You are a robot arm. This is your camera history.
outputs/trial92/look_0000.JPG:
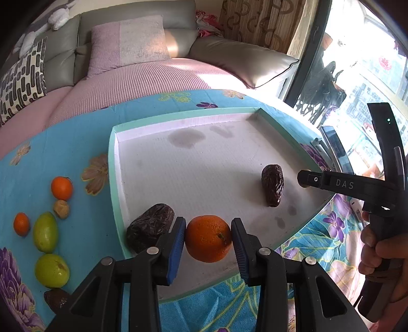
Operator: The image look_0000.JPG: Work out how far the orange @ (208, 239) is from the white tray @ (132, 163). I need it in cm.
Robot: 15.3
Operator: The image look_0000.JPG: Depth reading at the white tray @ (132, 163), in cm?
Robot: 19.7
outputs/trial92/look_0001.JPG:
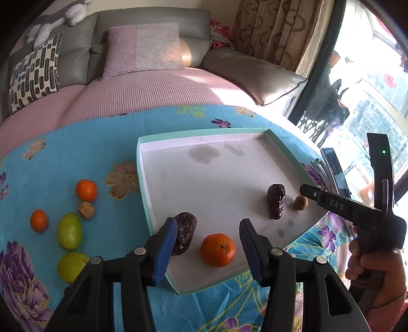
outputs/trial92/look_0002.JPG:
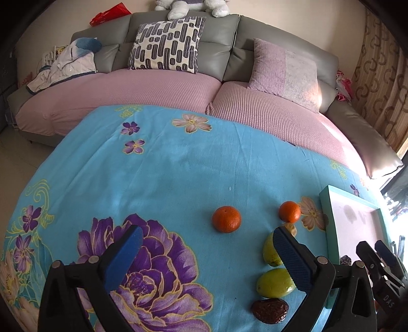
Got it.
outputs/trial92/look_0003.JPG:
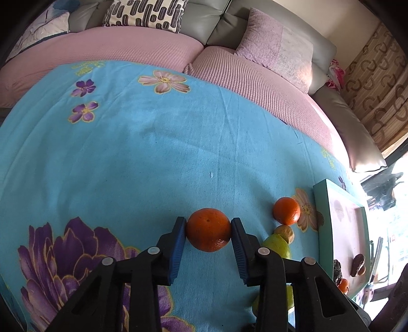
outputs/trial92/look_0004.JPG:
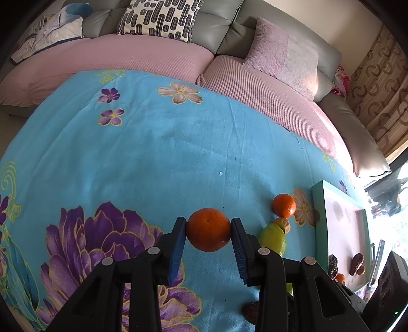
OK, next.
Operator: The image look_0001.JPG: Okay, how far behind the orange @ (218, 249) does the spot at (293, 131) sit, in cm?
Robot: 28.7
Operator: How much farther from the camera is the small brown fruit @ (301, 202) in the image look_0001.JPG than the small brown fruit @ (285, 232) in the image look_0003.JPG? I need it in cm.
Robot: 7.8
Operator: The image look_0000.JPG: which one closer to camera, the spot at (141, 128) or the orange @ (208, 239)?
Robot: orange @ (208, 239)
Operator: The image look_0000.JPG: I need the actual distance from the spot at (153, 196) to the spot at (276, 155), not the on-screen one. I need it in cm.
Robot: 21.1
